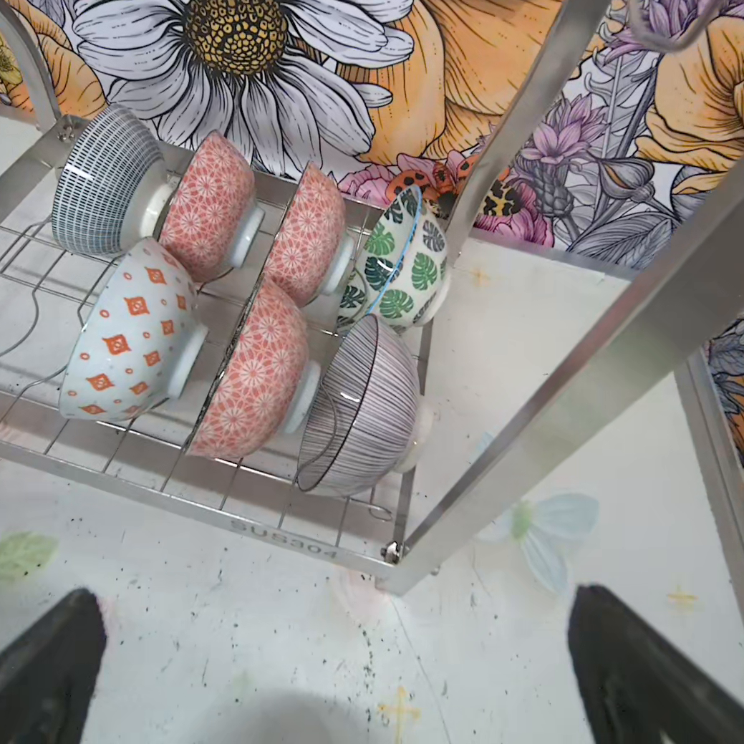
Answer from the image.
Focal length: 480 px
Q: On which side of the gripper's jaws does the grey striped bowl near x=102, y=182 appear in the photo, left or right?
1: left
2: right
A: 1
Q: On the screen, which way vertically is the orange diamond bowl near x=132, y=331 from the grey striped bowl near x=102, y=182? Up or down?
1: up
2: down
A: 2
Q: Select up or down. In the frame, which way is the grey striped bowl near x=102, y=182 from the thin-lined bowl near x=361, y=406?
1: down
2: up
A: 2
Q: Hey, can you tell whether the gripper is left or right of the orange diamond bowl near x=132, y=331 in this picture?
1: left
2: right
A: 2
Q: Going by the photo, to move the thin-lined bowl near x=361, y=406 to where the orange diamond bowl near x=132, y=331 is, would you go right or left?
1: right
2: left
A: 2
